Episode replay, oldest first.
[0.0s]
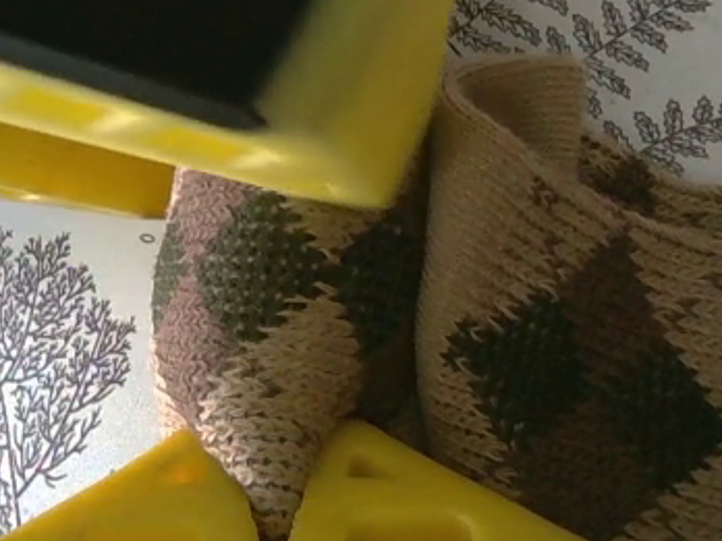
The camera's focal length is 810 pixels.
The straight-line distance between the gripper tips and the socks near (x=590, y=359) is 1.5 inches.
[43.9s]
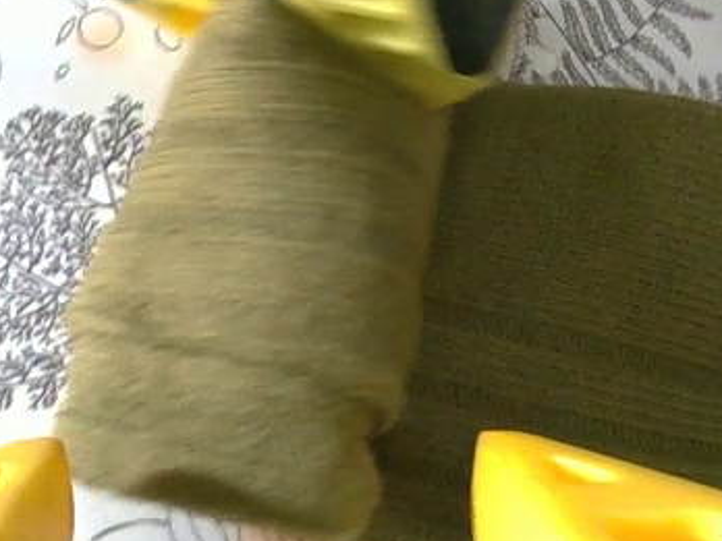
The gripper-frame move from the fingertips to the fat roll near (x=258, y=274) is 0.1 inches to the left, 0.7 inches up and 0.7 inches forward.
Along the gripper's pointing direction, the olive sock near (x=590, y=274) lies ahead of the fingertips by 1.8 inches.
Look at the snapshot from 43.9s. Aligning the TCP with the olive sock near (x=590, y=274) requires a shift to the right.
